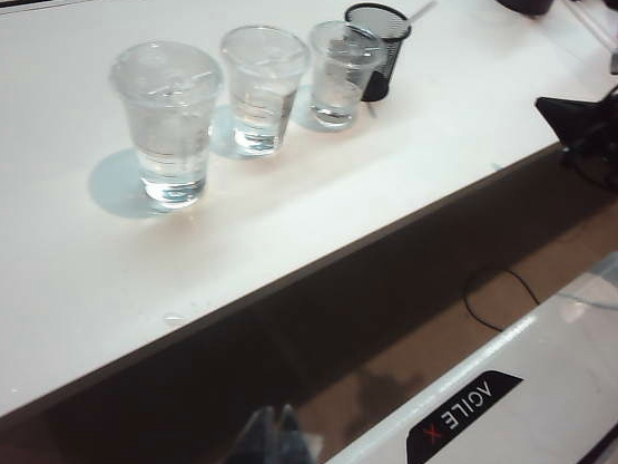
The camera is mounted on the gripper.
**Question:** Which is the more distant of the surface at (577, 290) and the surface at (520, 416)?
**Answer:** the surface at (577, 290)

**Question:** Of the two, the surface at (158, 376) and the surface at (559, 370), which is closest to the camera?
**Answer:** the surface at (559, 370)

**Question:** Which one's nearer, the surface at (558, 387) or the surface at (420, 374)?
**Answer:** the surface at (558, 387)

